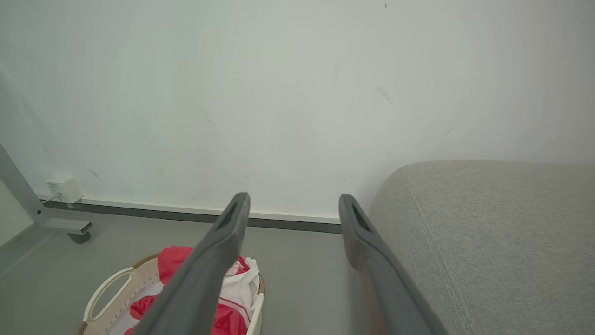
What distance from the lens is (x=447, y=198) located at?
1.060 ft

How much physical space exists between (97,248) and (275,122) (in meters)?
0.710

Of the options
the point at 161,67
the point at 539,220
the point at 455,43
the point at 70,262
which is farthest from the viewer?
the point at 70,262

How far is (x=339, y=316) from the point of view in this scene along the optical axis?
1.728 ft

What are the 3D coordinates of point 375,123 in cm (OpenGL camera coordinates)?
(18.5, 14.7, -53.8)

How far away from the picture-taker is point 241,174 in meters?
0.674

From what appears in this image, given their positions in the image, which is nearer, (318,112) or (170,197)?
(318,112)

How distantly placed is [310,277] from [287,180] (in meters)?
0.275

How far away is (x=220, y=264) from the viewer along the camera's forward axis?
0.078 m

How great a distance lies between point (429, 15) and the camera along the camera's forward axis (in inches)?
16.24

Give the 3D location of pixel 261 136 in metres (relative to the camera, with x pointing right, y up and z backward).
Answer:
(-0.096, 0.129, -0.599)

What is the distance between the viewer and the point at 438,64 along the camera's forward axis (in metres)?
0.453

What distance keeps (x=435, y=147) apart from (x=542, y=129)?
22.9cm

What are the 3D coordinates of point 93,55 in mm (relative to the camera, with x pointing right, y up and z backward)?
(-511, 327, -542)

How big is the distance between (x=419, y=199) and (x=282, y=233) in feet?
1.604

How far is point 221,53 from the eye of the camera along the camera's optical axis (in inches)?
19.80

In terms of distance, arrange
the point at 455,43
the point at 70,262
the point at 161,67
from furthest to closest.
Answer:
the point at 70,262
the point at 161,67
the point at 455,43

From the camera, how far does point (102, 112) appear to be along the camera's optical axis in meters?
0.627

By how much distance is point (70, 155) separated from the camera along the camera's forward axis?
2.395ft

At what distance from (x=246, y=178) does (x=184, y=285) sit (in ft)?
2.067

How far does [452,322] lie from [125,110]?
32.06 inches

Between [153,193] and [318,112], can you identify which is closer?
[318,112]
